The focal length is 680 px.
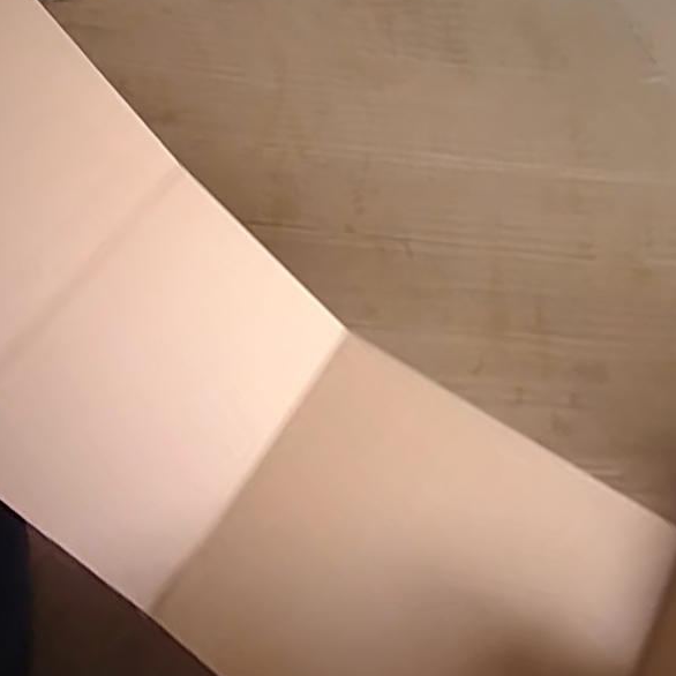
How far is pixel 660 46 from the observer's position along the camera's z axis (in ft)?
4.308

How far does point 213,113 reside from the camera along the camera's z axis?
1022 millimetres

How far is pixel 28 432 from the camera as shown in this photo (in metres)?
0.449

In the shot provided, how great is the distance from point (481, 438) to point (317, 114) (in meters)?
0.710

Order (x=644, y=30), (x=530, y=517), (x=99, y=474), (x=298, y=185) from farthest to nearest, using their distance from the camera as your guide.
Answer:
(x=644, y=30)
(x=298, y=185)
(x=530, y=517)
(x=99, y=474)

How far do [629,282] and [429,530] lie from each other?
2.199ft

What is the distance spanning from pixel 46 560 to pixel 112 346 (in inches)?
11.35

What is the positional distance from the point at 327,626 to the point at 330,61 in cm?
92.6

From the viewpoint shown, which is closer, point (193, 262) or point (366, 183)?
point (193, 262)

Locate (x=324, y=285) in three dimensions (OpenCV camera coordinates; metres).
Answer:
(-0.021, -0.073, 0.924)

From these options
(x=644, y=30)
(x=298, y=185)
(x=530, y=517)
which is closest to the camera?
(x=530, y=517)

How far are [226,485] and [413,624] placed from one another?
15.7 centimetres

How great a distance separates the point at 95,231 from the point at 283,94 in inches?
28.04

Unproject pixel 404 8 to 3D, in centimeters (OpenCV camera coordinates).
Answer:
(13.0, -63.9, 127.1)

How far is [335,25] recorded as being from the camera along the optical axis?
46.74 inches

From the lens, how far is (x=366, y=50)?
1179mm

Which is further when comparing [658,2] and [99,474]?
[658,2]

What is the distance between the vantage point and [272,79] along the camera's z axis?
3.580 ft

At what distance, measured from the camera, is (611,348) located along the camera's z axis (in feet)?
3.250

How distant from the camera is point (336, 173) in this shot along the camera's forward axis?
1034mm

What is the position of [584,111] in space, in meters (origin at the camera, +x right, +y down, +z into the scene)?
(0.421, -0.397, 1.207)

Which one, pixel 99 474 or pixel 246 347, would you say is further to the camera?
pixel 246 347

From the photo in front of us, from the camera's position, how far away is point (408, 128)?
1125 mm
